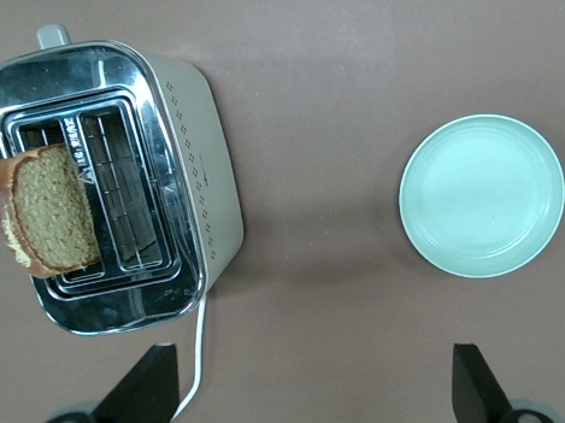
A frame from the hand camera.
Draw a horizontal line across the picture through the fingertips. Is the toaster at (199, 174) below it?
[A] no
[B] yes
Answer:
A
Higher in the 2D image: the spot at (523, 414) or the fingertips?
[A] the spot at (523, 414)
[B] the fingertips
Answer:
B
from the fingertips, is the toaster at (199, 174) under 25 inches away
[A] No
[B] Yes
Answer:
B
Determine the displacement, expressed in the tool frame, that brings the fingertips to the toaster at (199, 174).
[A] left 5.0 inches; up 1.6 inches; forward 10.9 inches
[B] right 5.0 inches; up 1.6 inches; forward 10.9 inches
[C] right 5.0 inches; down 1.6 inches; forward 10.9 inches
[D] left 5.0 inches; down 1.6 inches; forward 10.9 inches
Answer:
A
